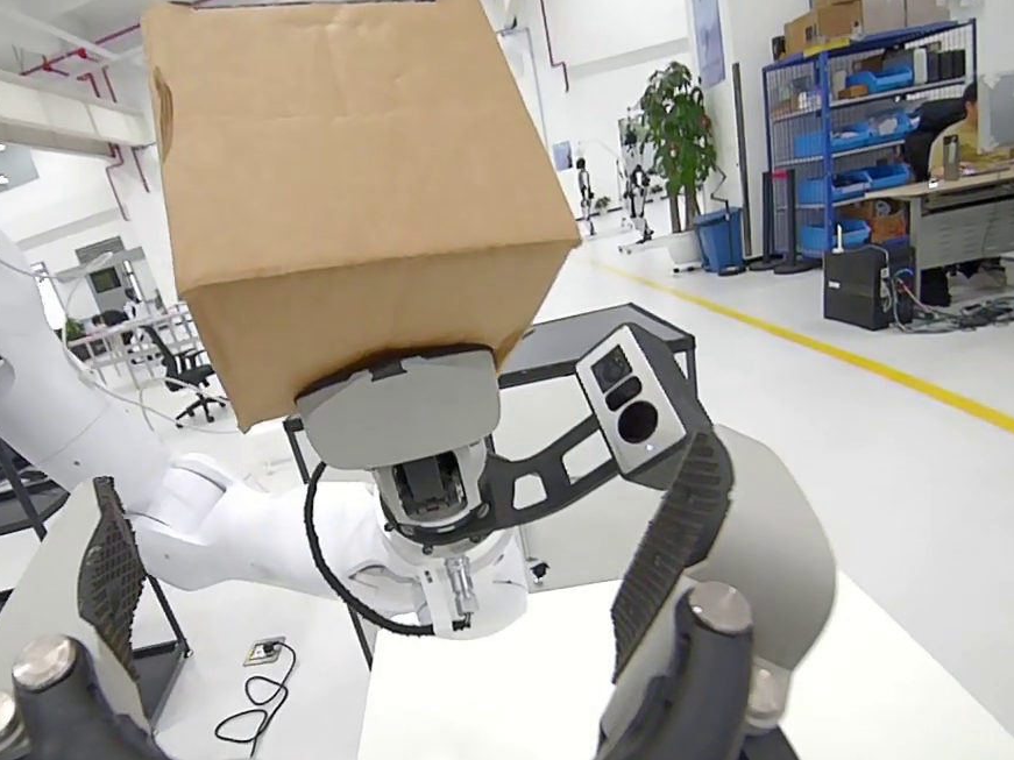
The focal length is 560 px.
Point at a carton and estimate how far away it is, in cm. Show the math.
Pixel: (347, 153)
Edges: (169, 223), (537, 131)
Size in the image = sqrt((537 - 169)**2 + (223 - 131)**2) = 379 px
Actual size ~ 7.8 cm
Depth = focal length * actual size / size in the image = 560 * 7.8 / 379 = 11.5 cm
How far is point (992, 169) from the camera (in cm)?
270.8
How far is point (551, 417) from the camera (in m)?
0.992
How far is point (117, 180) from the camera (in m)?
6.140
